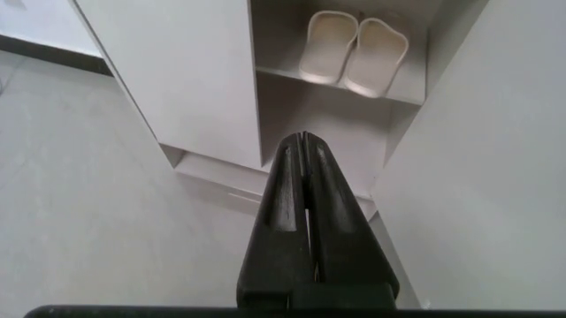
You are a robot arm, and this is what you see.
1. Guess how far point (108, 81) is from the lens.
About 92.9 cm
